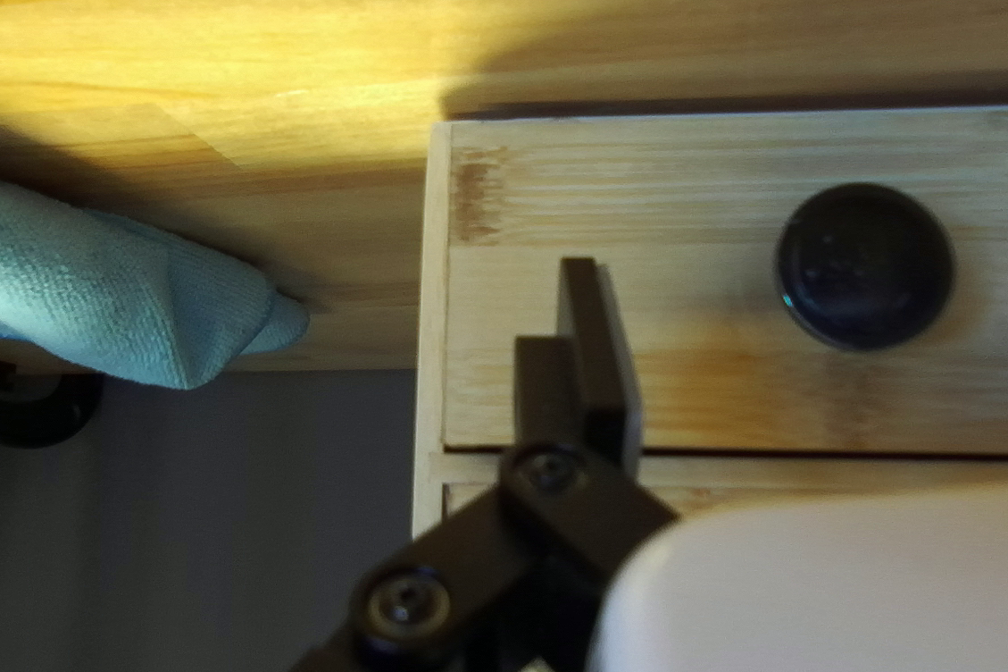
(1) teleop here, will the round black knob fit between the pads at 2 centimetres open?
Solution: No
(2) Tell me the distance from the viewpoint to the round black knob. (Unit: centimeters) Roughly is fine. Just the number.
Solution: 18
(3) Distance of the drawer from the lens? (Unit: centimeters) Roughly is fine. Just the number.
Solution: 20
